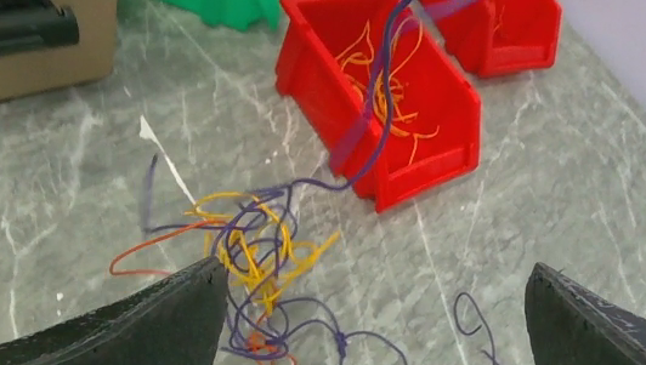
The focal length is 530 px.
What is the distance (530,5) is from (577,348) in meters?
0.60

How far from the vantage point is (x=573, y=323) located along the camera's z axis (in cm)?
10.0

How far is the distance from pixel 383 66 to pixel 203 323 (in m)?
0.39

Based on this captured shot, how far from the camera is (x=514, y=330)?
0.43 metres

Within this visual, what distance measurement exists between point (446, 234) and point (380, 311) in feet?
0.35

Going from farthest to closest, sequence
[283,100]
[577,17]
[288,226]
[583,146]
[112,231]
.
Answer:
[577,17] → [583,146] → [283,100] → [288,226] → [112,231]

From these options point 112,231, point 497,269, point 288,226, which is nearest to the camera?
point 112,231

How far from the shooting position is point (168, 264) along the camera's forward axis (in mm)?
378

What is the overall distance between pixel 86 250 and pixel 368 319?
20.1 cm

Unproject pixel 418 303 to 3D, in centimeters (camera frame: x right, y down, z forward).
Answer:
(7.8, 9.9, 41.9)

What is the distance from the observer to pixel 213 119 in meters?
0.46

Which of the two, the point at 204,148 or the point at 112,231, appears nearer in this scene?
the point at 112,231

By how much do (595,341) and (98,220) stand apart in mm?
356

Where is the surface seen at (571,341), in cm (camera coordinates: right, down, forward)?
(5.2, 3.3, 10.2)

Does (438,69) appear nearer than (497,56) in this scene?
Yes

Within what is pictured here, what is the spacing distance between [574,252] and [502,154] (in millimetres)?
129

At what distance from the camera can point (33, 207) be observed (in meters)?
0.37

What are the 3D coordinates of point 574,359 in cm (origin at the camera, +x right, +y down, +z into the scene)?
(5.2, 3.6, 10.0)

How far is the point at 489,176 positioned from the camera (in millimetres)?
525

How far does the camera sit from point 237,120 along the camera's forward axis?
0.47 metres

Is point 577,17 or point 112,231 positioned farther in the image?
point 577,17

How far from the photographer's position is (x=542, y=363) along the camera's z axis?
0.400ft

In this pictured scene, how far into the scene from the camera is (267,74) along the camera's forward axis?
50.7 cm
